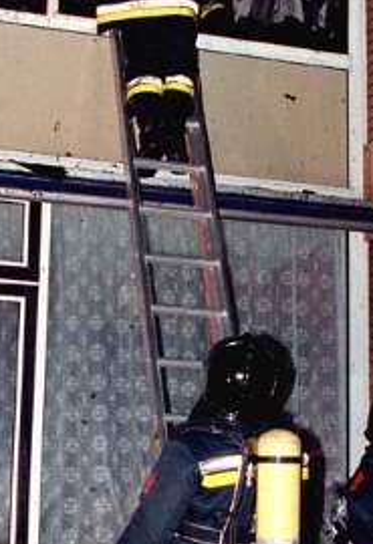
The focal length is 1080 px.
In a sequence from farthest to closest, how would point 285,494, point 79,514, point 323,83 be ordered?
point 323,83 > point 79,514 > point 285,494

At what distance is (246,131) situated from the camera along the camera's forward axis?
714 cm

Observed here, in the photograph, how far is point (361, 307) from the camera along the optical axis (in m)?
7.09

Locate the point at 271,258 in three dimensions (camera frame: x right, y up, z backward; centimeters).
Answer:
(55, 8, -703)

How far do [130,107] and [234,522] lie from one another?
2.97m

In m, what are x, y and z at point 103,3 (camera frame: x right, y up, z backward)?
(-0.46, 1.48, -6.01)

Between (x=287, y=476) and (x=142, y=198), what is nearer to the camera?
(x=287, y=476)

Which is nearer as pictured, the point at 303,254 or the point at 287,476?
the point at 287,476

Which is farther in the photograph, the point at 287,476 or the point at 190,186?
the point at 190,186

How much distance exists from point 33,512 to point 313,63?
353 cm

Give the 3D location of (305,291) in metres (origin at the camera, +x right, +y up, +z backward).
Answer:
(0.77, -0.13, -7.07)

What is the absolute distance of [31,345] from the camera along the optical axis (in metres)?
6.43

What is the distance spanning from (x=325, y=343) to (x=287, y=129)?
1447mm

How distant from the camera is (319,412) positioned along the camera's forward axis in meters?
6.92

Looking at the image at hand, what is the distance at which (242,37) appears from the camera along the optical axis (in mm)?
7300

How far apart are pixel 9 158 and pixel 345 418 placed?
2.69 metres

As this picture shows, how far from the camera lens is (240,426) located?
13.2 ft

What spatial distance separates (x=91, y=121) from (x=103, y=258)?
88 cm

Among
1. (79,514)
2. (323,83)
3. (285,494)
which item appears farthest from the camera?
(323,83)

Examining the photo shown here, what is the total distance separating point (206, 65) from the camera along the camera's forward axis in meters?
7.15

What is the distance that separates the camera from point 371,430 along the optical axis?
14.6ft

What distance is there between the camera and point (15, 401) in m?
6.34

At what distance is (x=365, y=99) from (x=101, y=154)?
74.7 inches
